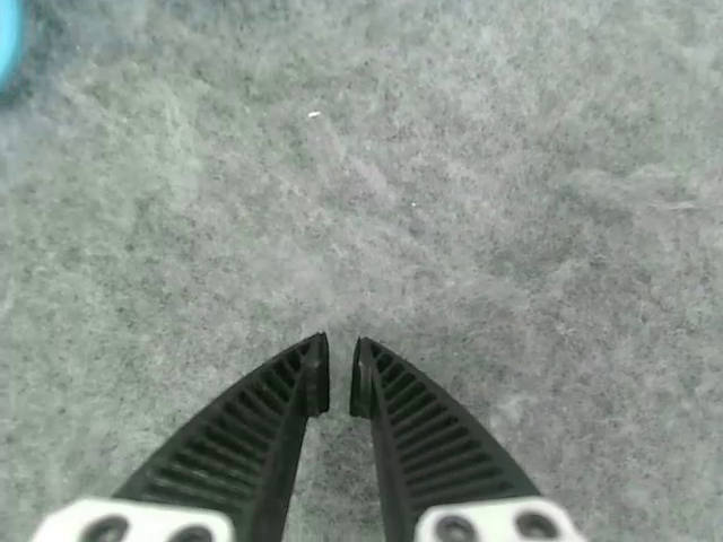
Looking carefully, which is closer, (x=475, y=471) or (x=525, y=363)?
(x=475, y=471)

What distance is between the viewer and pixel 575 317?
147 mm

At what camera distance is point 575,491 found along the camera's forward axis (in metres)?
0.143

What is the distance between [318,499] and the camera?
133 millimetres

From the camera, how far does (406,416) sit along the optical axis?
0.339 feet

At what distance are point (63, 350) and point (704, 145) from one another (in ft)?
0.628

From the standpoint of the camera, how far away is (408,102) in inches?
5.73

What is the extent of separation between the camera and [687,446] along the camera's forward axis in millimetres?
149

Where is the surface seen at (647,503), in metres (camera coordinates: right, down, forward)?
(0.078, 0.066, 0.145)

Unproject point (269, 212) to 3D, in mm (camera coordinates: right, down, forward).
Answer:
(-28, -16, 137)

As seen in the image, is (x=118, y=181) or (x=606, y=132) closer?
(x=118, y=181)

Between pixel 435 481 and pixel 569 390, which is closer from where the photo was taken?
pixel 435 481

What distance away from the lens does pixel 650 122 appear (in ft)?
0.512

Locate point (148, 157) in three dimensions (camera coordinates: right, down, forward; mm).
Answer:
(-59, -30, 134)

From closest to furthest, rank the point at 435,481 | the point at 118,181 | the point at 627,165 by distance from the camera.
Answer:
the point at 435,481
the point at 118,181
the point at 627,165

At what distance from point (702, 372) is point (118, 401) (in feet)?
0.535

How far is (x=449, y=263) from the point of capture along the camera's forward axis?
14.3 cm

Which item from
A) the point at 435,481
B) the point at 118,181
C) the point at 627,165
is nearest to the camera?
the point at 435,481

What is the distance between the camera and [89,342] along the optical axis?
0.421ft

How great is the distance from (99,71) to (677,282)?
6.80 inches

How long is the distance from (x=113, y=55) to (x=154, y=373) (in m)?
0.084

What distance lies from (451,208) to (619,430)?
80mm
